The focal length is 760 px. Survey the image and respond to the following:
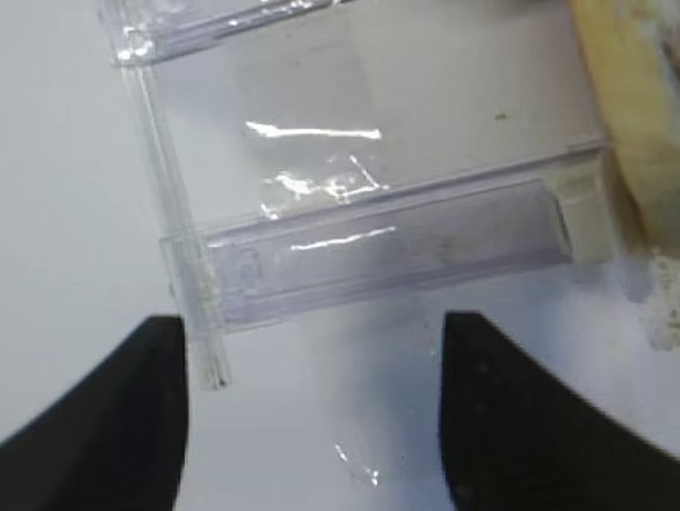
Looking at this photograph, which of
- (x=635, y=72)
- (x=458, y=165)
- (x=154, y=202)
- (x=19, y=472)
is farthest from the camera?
(x=154, y=202)

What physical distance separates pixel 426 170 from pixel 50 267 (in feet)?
0.478

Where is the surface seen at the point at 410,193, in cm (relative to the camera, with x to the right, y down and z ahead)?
(2.4, -2.1, 25.5)

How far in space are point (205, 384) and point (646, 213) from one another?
17.2cm

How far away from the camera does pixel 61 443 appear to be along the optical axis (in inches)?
3.17

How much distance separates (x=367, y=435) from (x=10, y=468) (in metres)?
0.208

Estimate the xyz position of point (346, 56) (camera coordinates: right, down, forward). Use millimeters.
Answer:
(2, -66, 250)

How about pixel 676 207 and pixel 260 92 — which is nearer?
pixel 676 207

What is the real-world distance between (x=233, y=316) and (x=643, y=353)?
0.137m

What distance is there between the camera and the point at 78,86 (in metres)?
0.269

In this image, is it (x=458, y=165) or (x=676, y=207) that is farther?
(x=458, y=165)

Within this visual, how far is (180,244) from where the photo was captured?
27.4cm

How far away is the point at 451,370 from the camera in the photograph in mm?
117

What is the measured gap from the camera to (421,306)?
26.2 cm

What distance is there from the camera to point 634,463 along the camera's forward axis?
78mm

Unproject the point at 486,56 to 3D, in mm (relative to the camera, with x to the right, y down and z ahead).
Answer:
(47, -64, 242)

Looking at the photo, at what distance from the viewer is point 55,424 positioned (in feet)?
0.278

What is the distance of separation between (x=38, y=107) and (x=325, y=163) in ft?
0.361

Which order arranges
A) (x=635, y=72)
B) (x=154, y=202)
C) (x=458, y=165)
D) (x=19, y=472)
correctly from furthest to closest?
(x=154, y=202)
(x=458, y=165)
(x=635, y=72)
(x=19, y=472)

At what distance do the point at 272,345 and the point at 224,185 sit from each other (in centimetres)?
6.0

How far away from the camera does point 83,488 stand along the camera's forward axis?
7.3 centimetres

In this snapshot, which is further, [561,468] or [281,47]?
[281,47]

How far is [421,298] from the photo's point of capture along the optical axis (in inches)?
10.30
